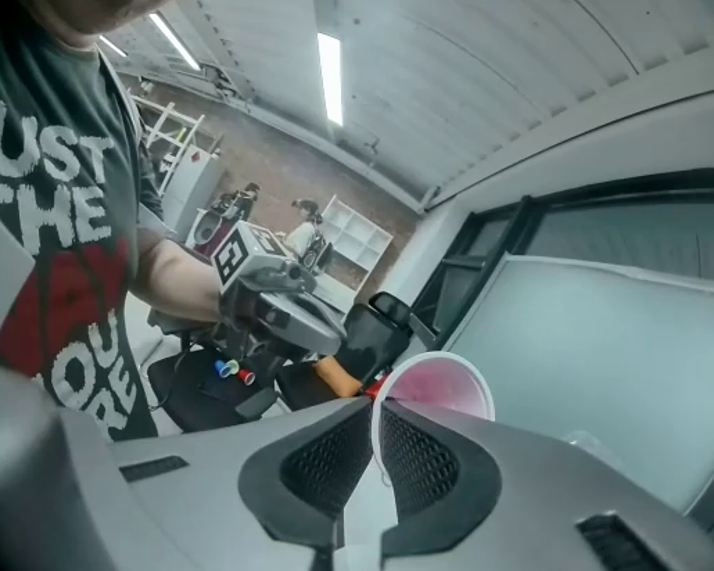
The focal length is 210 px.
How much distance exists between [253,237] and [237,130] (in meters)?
3.967

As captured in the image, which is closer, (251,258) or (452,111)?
(251,258)

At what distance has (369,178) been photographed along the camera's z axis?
2.899 m

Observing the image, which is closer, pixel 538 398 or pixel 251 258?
pixel 251 258

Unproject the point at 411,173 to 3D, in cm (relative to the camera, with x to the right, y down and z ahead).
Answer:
(74.7, -162.2, 274.7)

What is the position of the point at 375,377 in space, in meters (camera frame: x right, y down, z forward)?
(0.115, 0.637, 1.364)

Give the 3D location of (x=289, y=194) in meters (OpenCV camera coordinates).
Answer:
(-1.045, -1.367, 3.008)

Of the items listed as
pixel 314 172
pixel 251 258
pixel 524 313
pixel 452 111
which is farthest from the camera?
pixel 314 172

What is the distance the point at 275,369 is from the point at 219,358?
1.178ft

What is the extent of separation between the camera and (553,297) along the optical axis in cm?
81.8

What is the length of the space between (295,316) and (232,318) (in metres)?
0.082

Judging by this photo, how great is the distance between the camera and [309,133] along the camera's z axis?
262.5 cm

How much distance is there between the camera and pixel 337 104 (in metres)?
1.601

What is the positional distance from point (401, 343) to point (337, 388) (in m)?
0.530

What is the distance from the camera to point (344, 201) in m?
3.042

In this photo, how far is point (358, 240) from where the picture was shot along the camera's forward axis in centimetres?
302.2

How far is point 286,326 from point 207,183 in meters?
3.567

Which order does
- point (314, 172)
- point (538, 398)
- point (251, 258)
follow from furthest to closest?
point (314, 172)
point (538, 398)
point (251, 258)

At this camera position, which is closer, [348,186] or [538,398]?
[538,398]

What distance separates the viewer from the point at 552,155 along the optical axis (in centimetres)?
84.4

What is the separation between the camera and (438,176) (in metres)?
2.415

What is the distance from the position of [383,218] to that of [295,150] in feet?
5.656

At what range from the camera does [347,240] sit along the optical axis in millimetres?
3014
